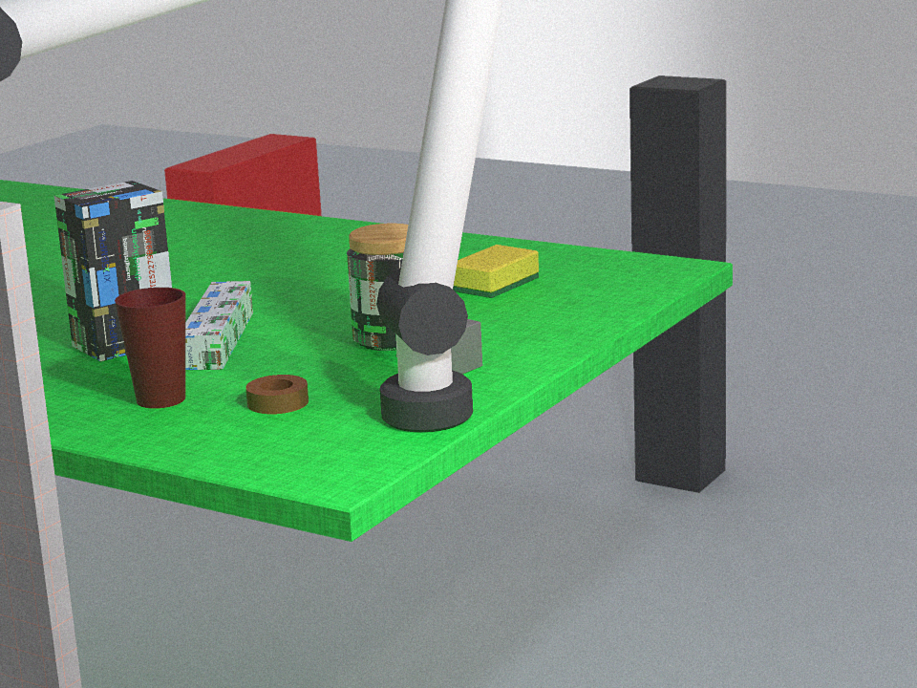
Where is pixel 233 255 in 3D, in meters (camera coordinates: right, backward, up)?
(-0.285, -2.258, 0.112)

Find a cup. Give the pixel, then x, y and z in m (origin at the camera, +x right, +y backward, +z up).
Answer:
[155,343], at (-0.291, -1.711, 0.000)

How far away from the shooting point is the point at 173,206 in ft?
8.265

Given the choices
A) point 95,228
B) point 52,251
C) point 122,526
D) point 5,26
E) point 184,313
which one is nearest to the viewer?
point 5,26

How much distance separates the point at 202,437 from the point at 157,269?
0.300m

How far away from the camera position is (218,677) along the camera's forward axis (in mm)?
3093

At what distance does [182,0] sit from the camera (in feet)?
4.780

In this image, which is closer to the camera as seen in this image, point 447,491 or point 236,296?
point 236,296

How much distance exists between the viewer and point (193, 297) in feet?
6.858

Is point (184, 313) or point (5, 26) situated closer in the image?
point (5, 26)

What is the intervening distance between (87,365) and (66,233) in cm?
14.1

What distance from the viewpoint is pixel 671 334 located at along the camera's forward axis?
367.0 centimetres

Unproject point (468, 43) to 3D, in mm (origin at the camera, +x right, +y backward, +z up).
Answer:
(9, -1563, 264)

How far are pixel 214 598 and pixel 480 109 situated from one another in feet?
6.506

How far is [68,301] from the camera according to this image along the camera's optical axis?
1915mm

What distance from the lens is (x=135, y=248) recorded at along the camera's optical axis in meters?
1.874

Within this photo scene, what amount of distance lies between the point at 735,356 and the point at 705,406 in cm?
87.8

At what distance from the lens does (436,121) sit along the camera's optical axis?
158.6 centimetres
